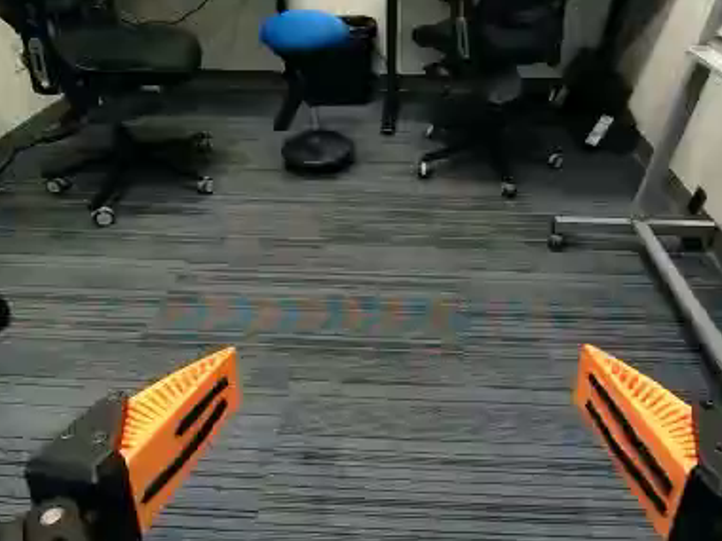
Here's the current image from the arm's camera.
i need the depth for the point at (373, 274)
Roughly 1.52 metres from the viewpoint.
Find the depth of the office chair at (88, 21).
The camera is 1.74 metres from the office chair at (88, 21).
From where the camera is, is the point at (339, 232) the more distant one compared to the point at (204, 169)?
Nope
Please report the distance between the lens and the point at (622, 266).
It's roughly 1.49 metres from the lens.
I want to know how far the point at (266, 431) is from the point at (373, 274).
About 0.61 metres apart.
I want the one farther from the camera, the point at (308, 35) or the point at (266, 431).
The point at (308, 35), it's more distant.
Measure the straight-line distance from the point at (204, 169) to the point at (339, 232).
Around 0.79 metres.
